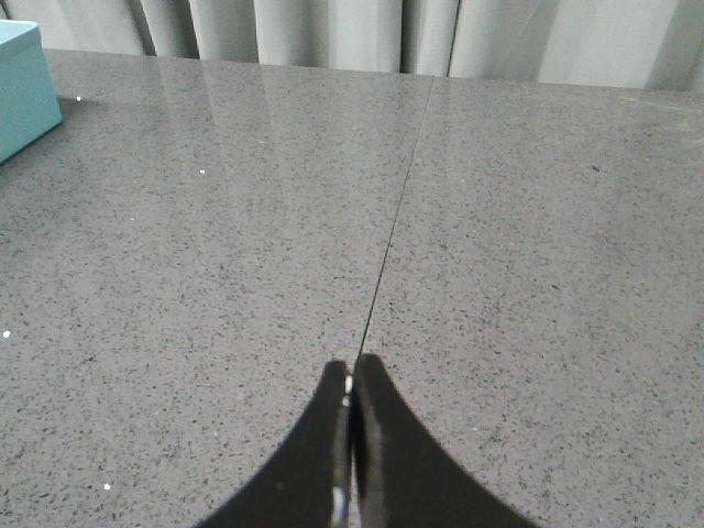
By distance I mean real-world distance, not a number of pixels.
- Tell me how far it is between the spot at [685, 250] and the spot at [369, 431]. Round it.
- about 41 cm
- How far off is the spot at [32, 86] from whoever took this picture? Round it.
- about 54 cm
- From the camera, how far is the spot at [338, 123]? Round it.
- about 58 cm
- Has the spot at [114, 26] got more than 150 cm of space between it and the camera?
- no
